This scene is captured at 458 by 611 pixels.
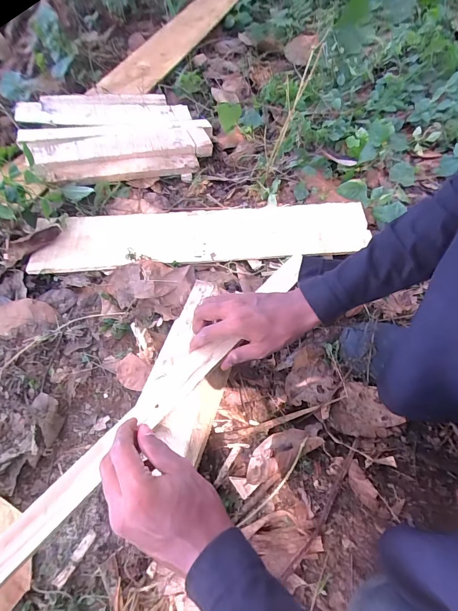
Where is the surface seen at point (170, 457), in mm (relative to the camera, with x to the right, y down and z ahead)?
(-50, 132, 297)

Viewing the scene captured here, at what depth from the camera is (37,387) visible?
478 millimetres

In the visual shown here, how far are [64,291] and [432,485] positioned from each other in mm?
598

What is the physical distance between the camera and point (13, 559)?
332mm

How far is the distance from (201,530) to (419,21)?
1273 millimetres

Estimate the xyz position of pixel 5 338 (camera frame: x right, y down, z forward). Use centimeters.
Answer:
(-33.2, 4.9, 50.7)

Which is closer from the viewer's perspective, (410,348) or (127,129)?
(410,348)

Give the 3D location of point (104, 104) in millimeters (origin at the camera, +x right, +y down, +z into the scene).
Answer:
(-261, -420, 715)

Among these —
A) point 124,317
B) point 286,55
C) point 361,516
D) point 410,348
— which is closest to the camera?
point 410,348

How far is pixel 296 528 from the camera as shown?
0.417 meters

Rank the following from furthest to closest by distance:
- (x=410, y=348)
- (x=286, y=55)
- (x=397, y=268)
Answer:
(x=286, y=55) > (x=397, y=268) > (x=410, y=348)

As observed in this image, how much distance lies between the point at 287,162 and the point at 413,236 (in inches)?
15.98

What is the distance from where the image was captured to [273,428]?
0.463 m

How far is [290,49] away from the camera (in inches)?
36.52

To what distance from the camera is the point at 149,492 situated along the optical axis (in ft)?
0.833

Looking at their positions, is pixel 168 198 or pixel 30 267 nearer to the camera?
pixel 30 267

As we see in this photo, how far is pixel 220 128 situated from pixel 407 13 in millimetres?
717

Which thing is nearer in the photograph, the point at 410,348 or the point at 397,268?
the point at 410,348

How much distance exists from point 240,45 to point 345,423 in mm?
987

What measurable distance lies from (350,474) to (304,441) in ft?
0.251

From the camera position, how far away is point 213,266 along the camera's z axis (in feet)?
1.894

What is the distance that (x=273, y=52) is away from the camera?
35.73 inches

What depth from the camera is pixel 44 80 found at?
855mm
